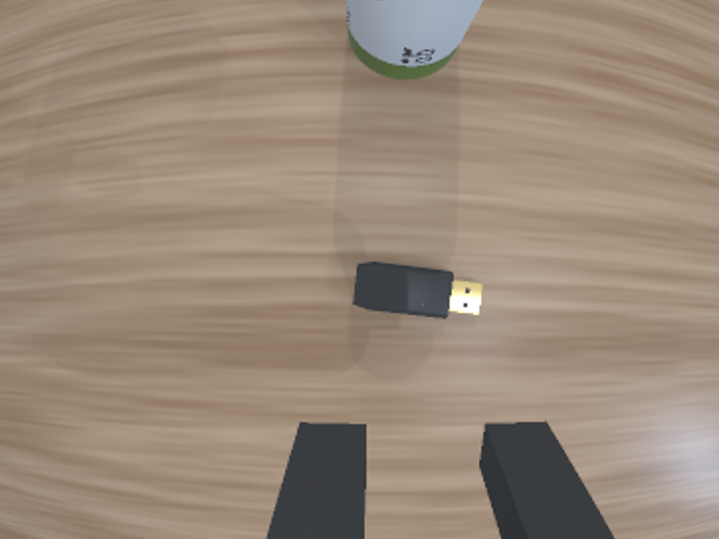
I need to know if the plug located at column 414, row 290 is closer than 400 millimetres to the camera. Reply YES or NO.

YES.

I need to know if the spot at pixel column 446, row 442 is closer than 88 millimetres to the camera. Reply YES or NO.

NO.

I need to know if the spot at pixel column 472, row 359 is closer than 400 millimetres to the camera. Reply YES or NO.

YES.

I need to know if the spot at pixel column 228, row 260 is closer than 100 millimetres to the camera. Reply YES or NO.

NO.

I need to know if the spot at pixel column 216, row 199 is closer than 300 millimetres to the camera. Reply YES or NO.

YES.

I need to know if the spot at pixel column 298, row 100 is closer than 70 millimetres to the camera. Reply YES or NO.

NO.

